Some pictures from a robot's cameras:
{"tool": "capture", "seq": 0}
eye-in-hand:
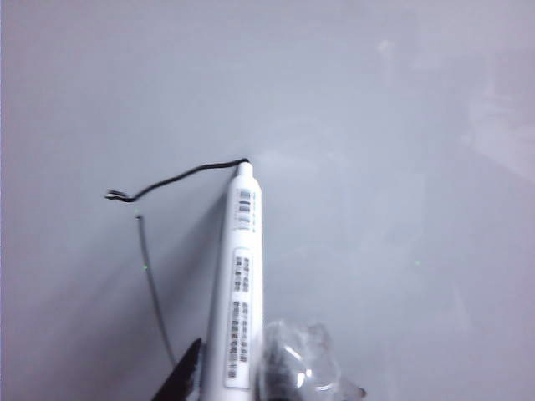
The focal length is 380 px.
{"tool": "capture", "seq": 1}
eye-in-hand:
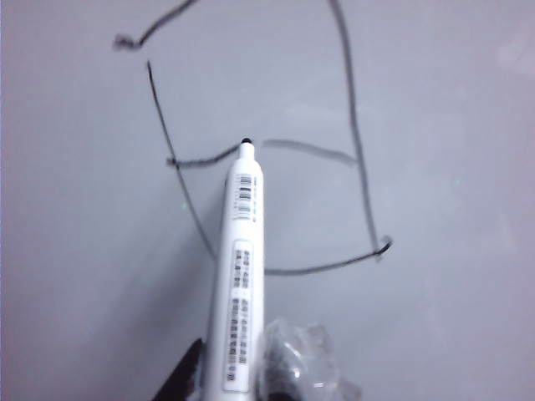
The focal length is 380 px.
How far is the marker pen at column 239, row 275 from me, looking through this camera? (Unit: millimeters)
The camera is 107 mm from the marker pen at column 239, row 275.
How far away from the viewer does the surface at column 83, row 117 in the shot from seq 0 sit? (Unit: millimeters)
Roughly 169 mm.
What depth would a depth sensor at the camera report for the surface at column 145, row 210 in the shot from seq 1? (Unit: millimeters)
The camera is 211 mm from the surface at column 145, row 210 in the shot from seq 1.
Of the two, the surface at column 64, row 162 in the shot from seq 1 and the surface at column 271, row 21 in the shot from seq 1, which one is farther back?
I think the surface at column 64, row 162 in the shot from seq 1.
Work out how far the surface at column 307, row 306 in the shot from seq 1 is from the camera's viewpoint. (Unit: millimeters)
Roughly 224 mm.
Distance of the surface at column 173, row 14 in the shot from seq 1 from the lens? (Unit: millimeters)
About 171 mm from the camera.
